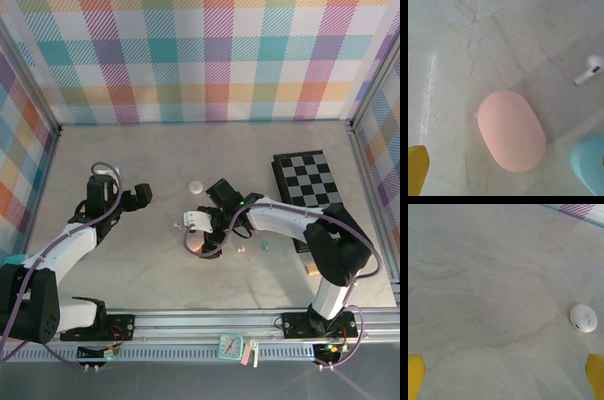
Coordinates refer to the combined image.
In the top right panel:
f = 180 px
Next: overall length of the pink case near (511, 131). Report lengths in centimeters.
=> 7.0
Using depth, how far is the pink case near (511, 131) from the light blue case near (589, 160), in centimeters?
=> 6.2
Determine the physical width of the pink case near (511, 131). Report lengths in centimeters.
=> 4.8
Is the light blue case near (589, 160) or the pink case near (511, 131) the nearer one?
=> light blue case
